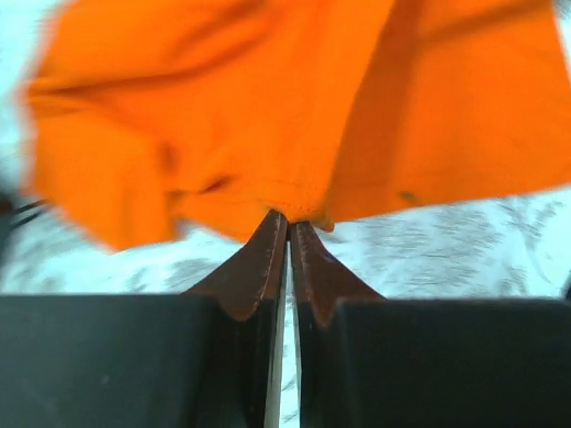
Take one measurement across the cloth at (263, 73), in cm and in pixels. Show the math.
Real size ≈ 34.1 cm
Edge pixels: (32, 77), (565, 69)
Apparent size = sqrt((565 - 32)^2 + (77 - 69)^2) = 533 px
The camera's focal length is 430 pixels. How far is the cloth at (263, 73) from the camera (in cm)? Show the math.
Depth = focal length * real size / apparent size = 430 * 34.1 / 533 = 27.5 cm
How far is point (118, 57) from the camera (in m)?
0.265
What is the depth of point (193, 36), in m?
0.258
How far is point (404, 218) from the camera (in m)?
0.276
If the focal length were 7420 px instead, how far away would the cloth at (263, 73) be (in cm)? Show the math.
Depth = focal length * real size / apparent size = 7420 * 34.1 / 533 = 474.7 cm
